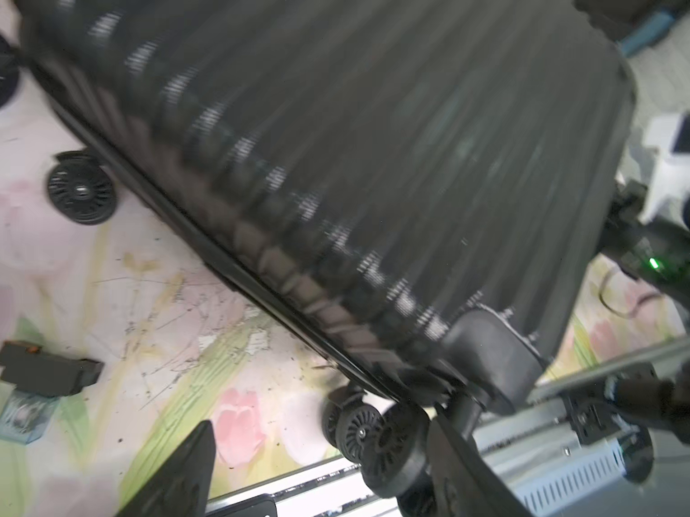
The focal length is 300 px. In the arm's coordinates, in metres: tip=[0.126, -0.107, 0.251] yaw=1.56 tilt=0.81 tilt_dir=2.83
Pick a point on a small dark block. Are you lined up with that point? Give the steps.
Small dark block: pixel (44, 369)
Spot straight below the gripper: (254, 385)
Gap right in the picture ≈ -0.176 m
Gap up in the picture ≈ 0.016 m
Picture right, in the arm's axes = (cos(yaw), sin(yaw)) = (cos(1.56), sin(1.56)) = (0.011, 1.000)
Picture up, in the arm's axes = (-sin(yaw), cos(yaw)) = (-1.000, 0.011)
Move = gap right · picture right + gap up · picture up = -0.176 · (0.011, 1.000) + 0.016 · (-1.000, 0.011) = (-0.018, -0.176) m
Goal = tip + move = (0.126, -0.107) + (-0.018, -0.176) = (0.108, -0.283) m
Length of the move = √((-0.018)² + (-0.176)²) = 0.177 m
Lined up (within 0.02 m)? 0.177 ≥ 0.02, so no
